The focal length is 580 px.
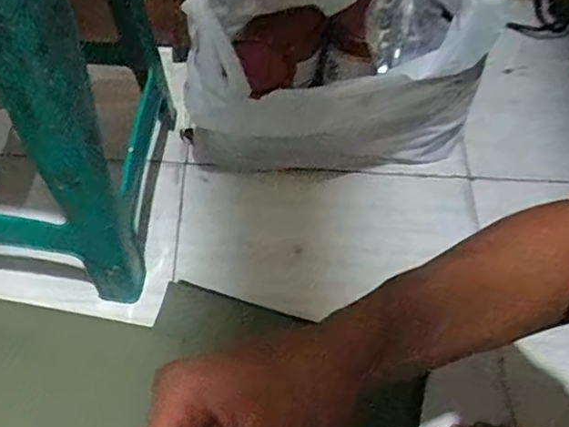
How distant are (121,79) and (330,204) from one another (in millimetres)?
350

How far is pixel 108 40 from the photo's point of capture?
0.826m

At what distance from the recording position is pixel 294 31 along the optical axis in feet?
2.747

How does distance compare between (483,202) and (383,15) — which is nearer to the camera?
(383,15)

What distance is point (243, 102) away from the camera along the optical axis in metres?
0.699

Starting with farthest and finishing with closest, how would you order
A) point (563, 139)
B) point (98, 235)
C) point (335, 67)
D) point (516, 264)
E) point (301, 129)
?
point (563, 139)
point (335, 67)
point (301, 129)
point (98, 235)
point (516, 264)

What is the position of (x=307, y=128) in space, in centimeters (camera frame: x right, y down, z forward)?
(2.3, -10.1, 75.6)

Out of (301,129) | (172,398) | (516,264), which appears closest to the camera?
(172,398)

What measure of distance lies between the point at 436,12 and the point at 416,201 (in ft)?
0.763

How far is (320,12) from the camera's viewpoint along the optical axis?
2.671ft

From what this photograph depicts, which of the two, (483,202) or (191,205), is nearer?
(191,205)

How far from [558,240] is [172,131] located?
611mm

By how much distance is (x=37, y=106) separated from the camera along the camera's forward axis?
1.584ft

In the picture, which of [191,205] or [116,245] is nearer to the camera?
[116,245]

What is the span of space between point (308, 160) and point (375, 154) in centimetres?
9.5

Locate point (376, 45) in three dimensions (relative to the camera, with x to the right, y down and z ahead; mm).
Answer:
(113, -216, 838)

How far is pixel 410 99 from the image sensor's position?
0.766 m

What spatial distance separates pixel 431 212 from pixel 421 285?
1.603 feet

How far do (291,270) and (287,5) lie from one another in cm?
34.5

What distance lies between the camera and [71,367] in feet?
2.132

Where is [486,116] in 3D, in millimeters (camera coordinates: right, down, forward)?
(291, -136, 961)

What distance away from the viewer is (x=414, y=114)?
2.654 feet

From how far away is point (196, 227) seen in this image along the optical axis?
2.564 ft
